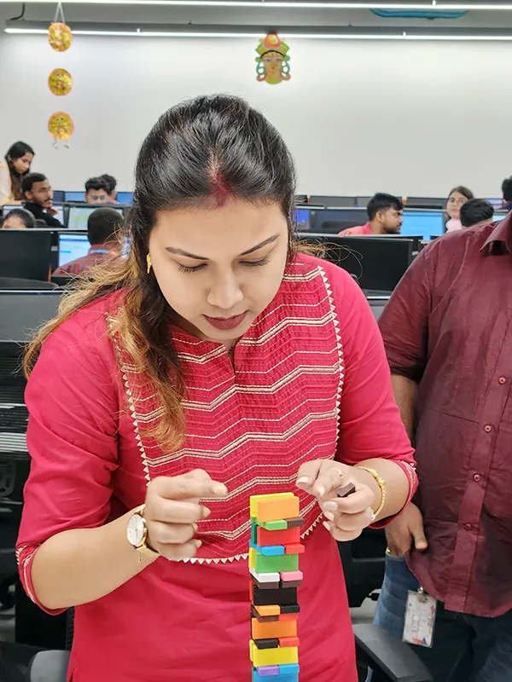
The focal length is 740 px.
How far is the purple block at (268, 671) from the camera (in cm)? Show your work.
Opposite edges: (253, 672), (279, 669)
Physical size ≈ 2.7 cm
Apparent size = √((279 − 253)² + (672 − 669)²) = 26 px
Depth = focal length × physical size ÷ apparent size = 740 × 2.7 ÷ 26 = 76.8 cm
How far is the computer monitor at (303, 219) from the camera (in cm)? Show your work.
Opposite edges: (302, 208), (302, 231)
Physical size ≈ 20.5 cm
Apparent size = 231 − 208 = 23 px
Depth = focal length × physical size ÷ apparent size = 740 × 20.5 ÷ 23 = 659.6 cm
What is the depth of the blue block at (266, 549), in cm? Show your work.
Opposite edges: (249, 549), (284, 551)
Physical size ≈ 3.5 cm
Apparent size = √((284 − 249)² + (551 − 549)²) = 35 px
Depth = focal length × physical size ÷ apparent size = 740 × 3.5 ÷ 35 = 74.0 cm
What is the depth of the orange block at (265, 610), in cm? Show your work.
Opposite edges: (254, 609), (280, 608)
Physical size ≈ 2.6 cm
Apparent size = √((280 − 254)² + (609 − 608)²) = 26 px
Depth = focal length × physical size ÷ apparent size = 740 × 2.6 ÷ 26 = 74.0 cm
